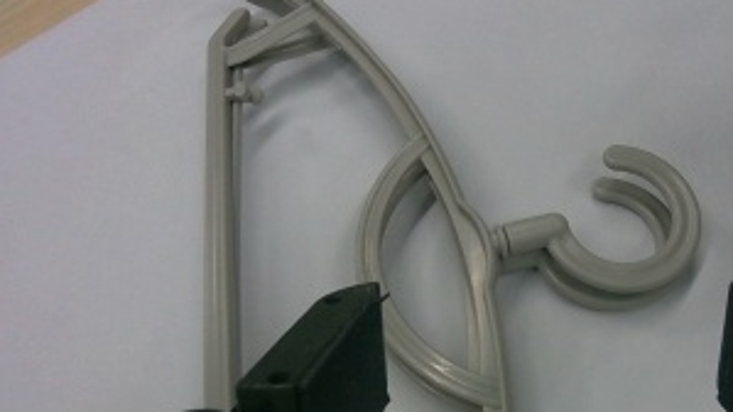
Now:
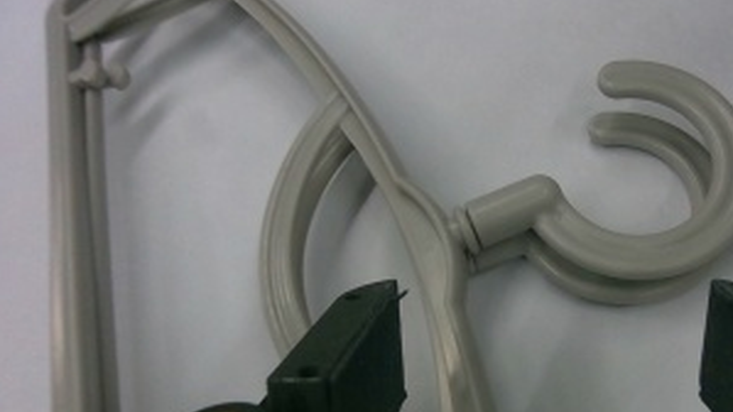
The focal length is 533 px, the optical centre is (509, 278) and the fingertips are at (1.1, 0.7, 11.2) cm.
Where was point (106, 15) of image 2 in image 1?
[257, 50]
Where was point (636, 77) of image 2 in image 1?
[630, 158]
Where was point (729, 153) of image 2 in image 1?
[683, 214]
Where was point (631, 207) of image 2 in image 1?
[615, 245]
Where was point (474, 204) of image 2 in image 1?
[509, 225]
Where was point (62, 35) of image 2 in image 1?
[221, 60]
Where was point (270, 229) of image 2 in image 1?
[364, 225]
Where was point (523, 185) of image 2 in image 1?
[543, 217]
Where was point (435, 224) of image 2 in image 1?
[481, 234]
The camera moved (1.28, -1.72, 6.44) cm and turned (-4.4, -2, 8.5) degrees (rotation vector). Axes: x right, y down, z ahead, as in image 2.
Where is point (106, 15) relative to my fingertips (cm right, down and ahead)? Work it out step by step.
Match in image 1: (257, 50)
Lens distortion: small
Corrected for the turn = (257, 50) rotated by (4.4, 2, -8.5) degrees = (237, 44)
Shift in x = 237 − 106 = 131 px
Pixels from centre = 237 − 509 = -272 px
Depth = (focal length × move right − pixels from centre × move ahead) / shift = (533 × 1.28 − (-272) × 6.44) / 131 = (682.24 − (-1751.68)) / 131 = 2433.92 / 131 = 18.6 cm
Right of the camera ≈ -14.3 cm
Down from the camera ≈ -9.2 cm
Offset = (right, down, depth) − fingertips = (-14.3, -9.2, 18.6) − (1.1, 0.7, 11.2) = (-15.4, -9.9, 7.4) cm
Between the fingers? no
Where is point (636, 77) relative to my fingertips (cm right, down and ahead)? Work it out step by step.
Match in image 1: (630, 158)
Lens distortion: small
Corrected for the turn = (630, 158) rotated by (4.4, 2, -8.5) degrees = (630, 94)
Shift in y = 94 − 77 = 17 px
Pixels from centre = 94 − 278 = -184 px
Depth = (focal length × move down − pixels from centre × move ahead) / shift = (533 × (-1.72) − (-184) × 6.44) / 17 = (-916.76 − (-1184.96)) / 17 = 268.2 / 17 = 15.8 cm
Right of the camera = (x − centre x) × depth / focal length = (636 − 509) × 15.8 / 533 = 3.8 cm
Down from the camera = (y − centre y) × depth / focal length = (77 − 278) × 15.8 / 533 = -6.0 cm
Offset = (right, down, depth) − fingertips = (3.8, -6.0, 15.8) − (1.1, 0.7, 11.2) = (2.7, -6.7, 4.6) cm
Between the fingers? no
